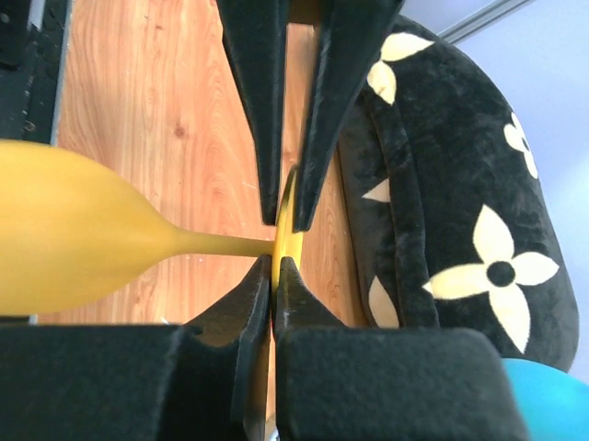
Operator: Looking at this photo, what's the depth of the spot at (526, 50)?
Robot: 0.714 m
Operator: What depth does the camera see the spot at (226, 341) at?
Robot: 0.065 m
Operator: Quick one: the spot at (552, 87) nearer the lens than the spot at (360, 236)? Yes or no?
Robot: no
